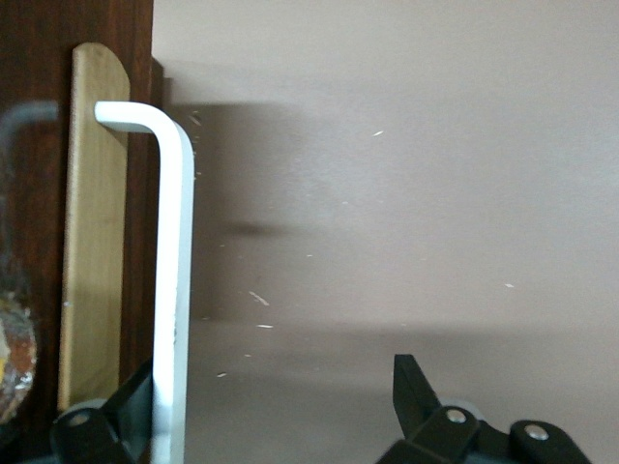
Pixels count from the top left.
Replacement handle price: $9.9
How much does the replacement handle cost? The replacement handle costs $9.9.
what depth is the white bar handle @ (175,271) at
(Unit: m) approximately 0.125 m
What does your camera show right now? A white bar handle is mounted on a light wood strip against a dark brown wooden panel, next to a plain pale surface with small white specks, with black gripper parts along the bottom.
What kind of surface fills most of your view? It is a plain, pale greyish-beige surface with small marks on it.
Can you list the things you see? I see a white handle, a light wood strip, a dark brown wooden panel, a pale marked surface and black gripper parts.
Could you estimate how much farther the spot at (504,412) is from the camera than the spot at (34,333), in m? approximately 0.147 m
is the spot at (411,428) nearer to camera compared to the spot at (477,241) yes
